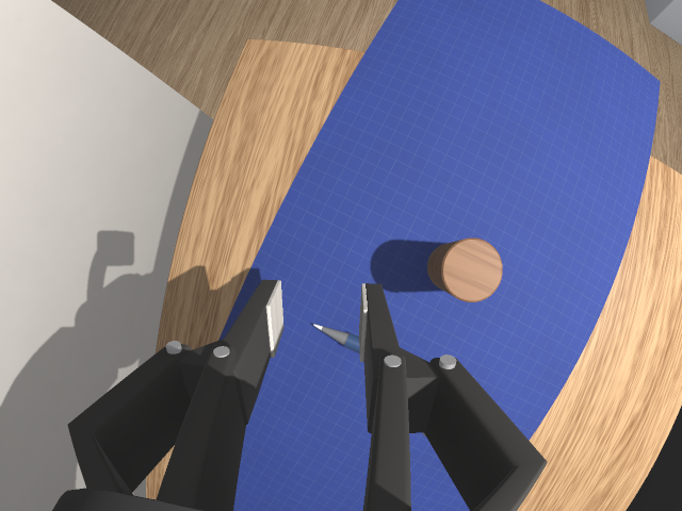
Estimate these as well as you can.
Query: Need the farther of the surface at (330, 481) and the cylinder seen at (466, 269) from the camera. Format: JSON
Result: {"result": "surface at (330, 481)"}
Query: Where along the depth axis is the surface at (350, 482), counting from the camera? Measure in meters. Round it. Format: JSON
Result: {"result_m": 0.28}
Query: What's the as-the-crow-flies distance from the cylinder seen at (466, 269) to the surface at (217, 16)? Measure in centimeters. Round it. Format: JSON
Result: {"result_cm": 129}
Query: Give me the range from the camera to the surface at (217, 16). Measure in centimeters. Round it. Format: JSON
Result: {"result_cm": 98}
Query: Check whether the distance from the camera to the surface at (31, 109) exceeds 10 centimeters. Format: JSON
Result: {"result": true}
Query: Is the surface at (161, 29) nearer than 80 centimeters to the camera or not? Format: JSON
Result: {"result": false}
